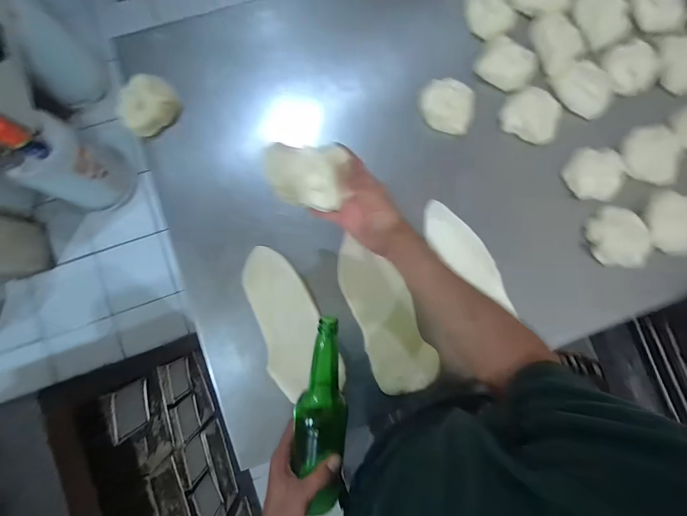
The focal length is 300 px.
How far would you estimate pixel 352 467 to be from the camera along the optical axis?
569 millimetres

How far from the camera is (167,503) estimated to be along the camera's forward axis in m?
0.873

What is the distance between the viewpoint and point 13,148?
92.2cm

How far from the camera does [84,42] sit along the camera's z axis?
1257 mm

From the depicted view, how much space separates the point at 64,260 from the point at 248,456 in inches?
50.93

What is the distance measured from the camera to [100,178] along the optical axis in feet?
3.755

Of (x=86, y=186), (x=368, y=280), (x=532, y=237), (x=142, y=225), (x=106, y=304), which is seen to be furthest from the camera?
(x=142, y=225)

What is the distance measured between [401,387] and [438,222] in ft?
1.081

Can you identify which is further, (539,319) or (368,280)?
(539,319)

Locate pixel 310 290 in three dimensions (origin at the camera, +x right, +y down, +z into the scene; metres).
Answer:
(-0.063, 0.063, 0.573)

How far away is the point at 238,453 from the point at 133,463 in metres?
0.498

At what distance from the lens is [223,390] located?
0.557 m

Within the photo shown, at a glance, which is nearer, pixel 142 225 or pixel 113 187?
pixel 113 187

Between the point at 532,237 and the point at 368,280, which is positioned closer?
the point at 368,280

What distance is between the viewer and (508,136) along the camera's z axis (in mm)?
624

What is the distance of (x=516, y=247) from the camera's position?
67.7cm

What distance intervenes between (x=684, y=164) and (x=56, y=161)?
69.52 inches

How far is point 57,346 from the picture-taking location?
1.180 metres

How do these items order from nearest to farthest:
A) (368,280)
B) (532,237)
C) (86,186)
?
(368,280)
(532,237)
(86,186)

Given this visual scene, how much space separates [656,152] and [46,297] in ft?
6.566

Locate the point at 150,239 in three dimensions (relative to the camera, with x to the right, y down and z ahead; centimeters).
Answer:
(-92.6, -8.8, 142.6)

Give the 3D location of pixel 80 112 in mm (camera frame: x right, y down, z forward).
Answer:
(-1072, -594, 1215)

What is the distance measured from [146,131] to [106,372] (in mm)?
595
